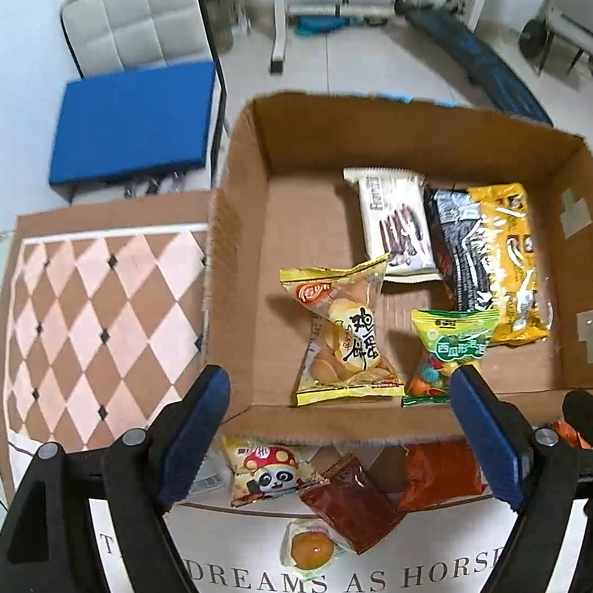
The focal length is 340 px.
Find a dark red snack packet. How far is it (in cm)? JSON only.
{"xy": [352, 505], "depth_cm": 24.9}
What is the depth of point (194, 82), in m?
0.642
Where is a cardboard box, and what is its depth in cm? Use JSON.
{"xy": [282, 207], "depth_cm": 32.8}
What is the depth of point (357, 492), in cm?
25.5
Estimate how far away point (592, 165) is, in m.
0.248
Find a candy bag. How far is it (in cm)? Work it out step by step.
Location: (343, 362)
Edges: (334, 269), (348, 395)
Apparent size = √((348 − 334)² + (395 − 269)²) = 127 px
Real size ≈ 10.2 cm
Distance from the camera = focal length × real size ÷ apparent size = 340 × 10.2 ÷ 127 = 27.3 cm
